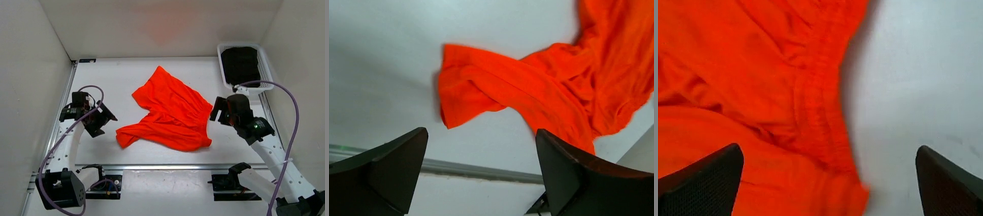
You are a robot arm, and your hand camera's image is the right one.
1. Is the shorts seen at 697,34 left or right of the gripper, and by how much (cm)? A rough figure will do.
15 centimetres to the left
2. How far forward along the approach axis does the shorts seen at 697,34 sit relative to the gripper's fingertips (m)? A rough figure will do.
0.20 metres
